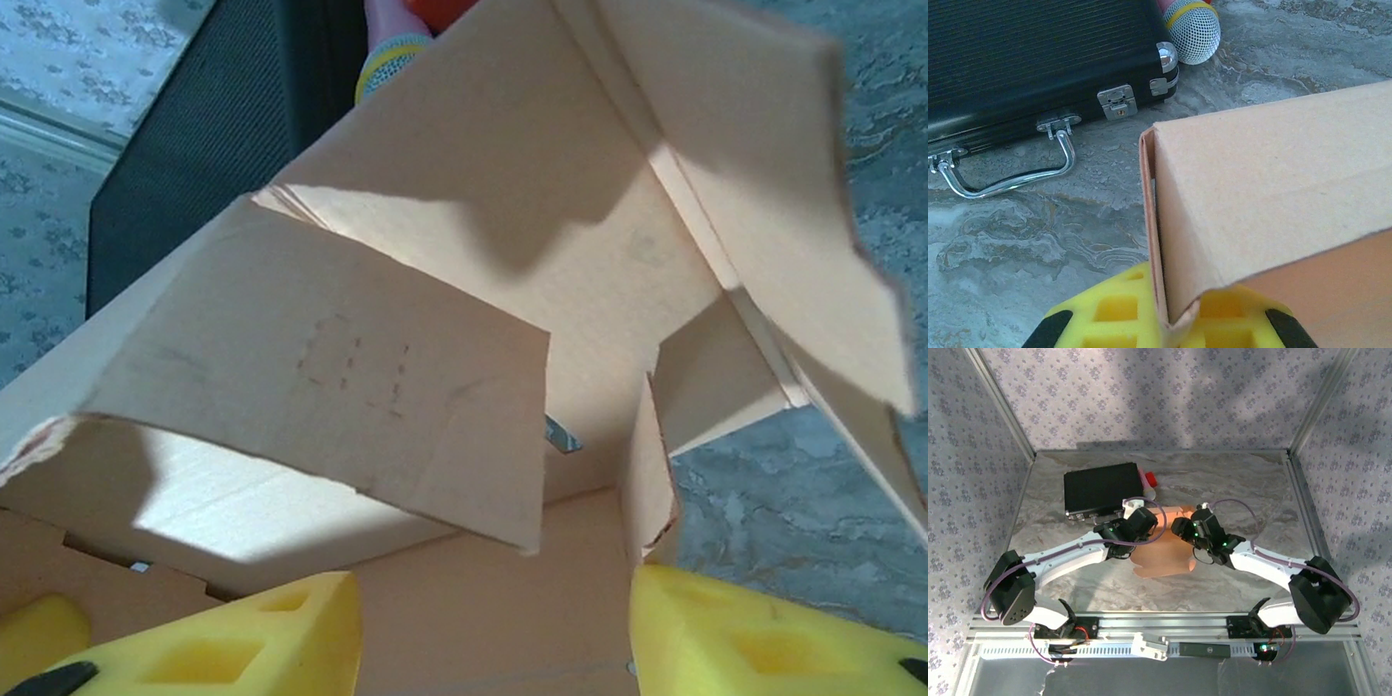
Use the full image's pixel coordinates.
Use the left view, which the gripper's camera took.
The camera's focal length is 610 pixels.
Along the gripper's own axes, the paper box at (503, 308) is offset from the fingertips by 0 cm right, 4 cm up and 2 cm forward.
